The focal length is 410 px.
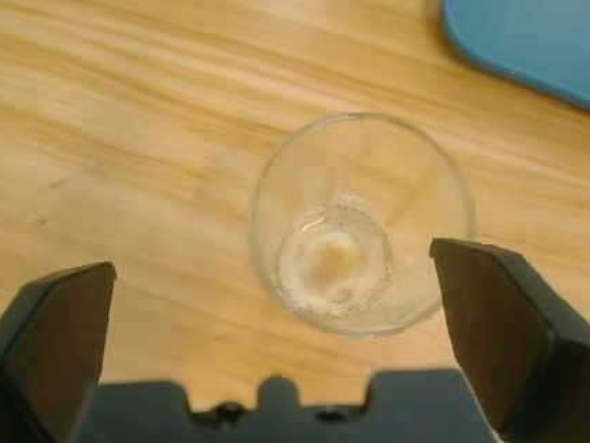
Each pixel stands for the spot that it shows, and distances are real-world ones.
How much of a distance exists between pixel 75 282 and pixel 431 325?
0.172 m

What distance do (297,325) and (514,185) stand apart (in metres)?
0.135

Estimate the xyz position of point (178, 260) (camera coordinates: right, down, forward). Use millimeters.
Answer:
(-61, 20, 212)

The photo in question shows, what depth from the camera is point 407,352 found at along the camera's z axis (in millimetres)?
204

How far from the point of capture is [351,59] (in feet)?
0.799

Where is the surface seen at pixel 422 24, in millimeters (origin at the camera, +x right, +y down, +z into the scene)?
(69, -105, 250)

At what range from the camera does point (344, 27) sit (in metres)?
0.248

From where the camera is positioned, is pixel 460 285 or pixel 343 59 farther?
pixel 343 59

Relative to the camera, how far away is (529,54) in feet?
0.804

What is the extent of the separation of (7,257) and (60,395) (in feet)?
0.544

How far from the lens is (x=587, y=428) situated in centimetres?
6.9

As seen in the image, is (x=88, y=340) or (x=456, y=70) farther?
(x=456, y=70)

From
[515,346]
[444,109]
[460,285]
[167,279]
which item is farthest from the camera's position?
[444,109]

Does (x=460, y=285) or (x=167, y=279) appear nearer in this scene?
(x=460, y=285)

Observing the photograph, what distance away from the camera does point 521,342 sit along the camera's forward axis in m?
0.081

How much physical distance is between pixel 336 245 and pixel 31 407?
0.165 metres

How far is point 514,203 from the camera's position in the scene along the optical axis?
22.6 cm

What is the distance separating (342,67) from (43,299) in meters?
0.203

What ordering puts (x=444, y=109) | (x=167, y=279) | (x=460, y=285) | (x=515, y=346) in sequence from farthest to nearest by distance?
(x=444, y=109) > (x=167, y=279) > (x=460, y=285) > (x=515, y=346)

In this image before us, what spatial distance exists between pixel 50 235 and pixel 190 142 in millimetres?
90

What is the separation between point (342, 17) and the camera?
0.819ft

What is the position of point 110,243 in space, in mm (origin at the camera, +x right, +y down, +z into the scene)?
(-97, 11, 213)

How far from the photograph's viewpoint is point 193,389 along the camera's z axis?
0.195 metres
